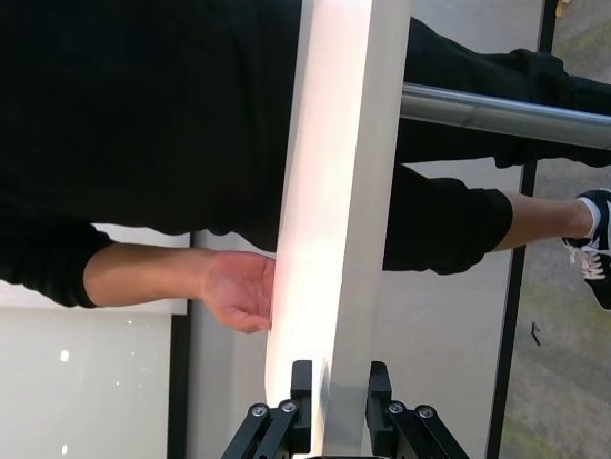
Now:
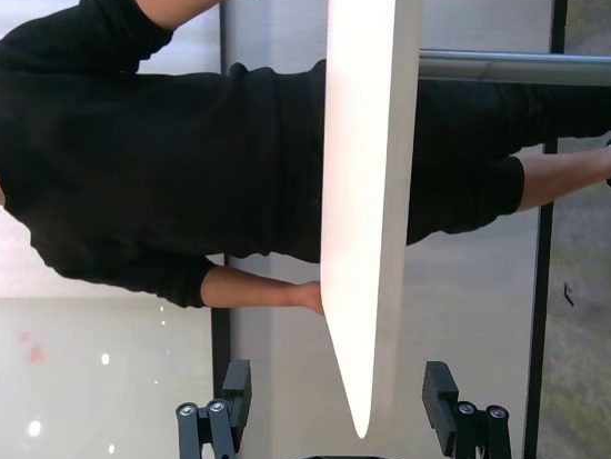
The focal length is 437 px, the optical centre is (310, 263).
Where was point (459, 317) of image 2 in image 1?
[426, 348]
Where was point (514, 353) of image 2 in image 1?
[479, 388]
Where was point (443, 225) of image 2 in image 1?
[416, 264]
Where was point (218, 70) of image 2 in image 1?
hidden
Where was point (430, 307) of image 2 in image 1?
[398, 337]
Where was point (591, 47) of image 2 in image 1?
hidden
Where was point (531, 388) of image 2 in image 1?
[493, 423]
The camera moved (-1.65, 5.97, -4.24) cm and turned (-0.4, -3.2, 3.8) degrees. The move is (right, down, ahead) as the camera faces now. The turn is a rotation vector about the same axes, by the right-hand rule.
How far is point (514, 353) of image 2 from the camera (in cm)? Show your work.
Same point in image 1: (479, 388)
Lens distortion: small
With the camera's turn undone = (479, 388) rotated by (0.4, 3.2, -3.8) degrees = (515, 375)
Disparity in y = 375 - 353 = 22 px
Pixels from centre = 375 - 263 = 112 px
Depth = (focal length * move down - pixels from centre * move ahead) / disparity = (437 * 5.97 - 112 * (-4.24)) / 22 = (2608.89 - (-474.88)) / 22 = 3083.77 / 22 = 140.2 cm
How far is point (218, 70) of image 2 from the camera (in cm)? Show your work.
Same point in image 1: hidden, so can't triangulate
Depth: about 120.1 cm
